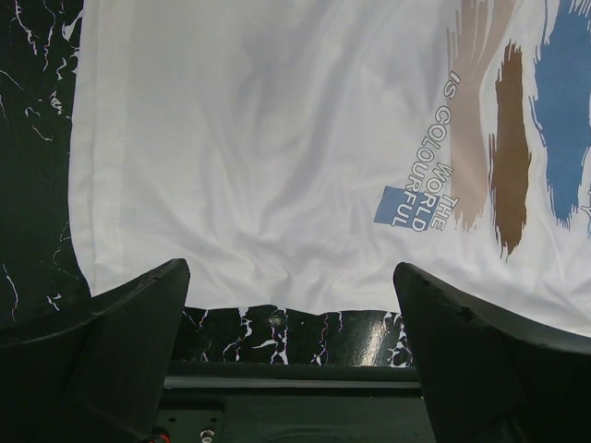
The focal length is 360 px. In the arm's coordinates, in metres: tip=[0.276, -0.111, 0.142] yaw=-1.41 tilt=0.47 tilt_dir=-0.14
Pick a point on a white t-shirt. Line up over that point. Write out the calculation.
White t-shirt: pixel (298, 147)
Spot straight below the gripper: (267, 180)
Offset right in the image ≈ 0.023 m
Offset up in the image ≈ 0.025 m
Image right, in the arm's axes = (cos(yaw), sin(yaw)) = (cos(-1.41), sin(-1.41)) = (0.160, -0.987)
Image up, in the arm's axes = (-sin(yaw), cos(yaw)) = (0.987, 0.160)
Move = offset right × image right + offset up × image up = 0.023 × (0.160, -0.987) + 0.025 × (0.987, 0.160) = (0.028, -0.019) m
Goal = tip + move = (0.276, -0.111) + (0.028, -0.019) = (0.304, -0.130) m
Distance to move = √(0.028² + (-0.019)²) = 0.034 m
Lined up before the move (within 0.02 m)? 0.034 ≥ 0.02, so no
